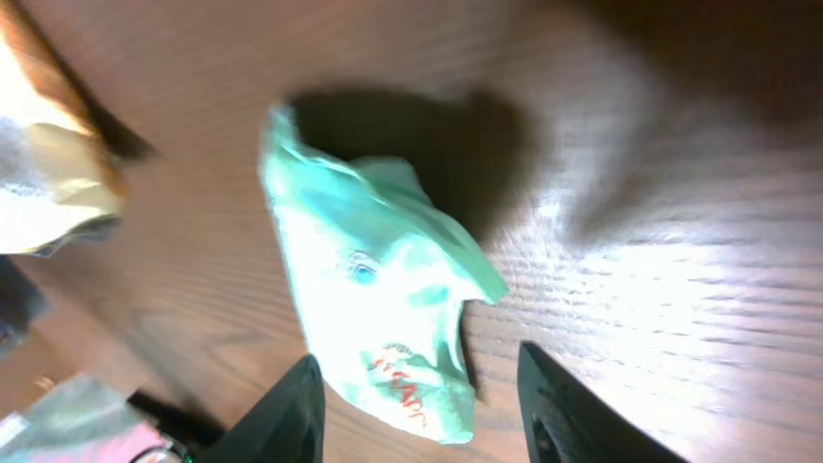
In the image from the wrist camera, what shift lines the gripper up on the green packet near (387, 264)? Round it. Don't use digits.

left zero inches, up one inch

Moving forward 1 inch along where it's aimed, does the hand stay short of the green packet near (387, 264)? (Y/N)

N

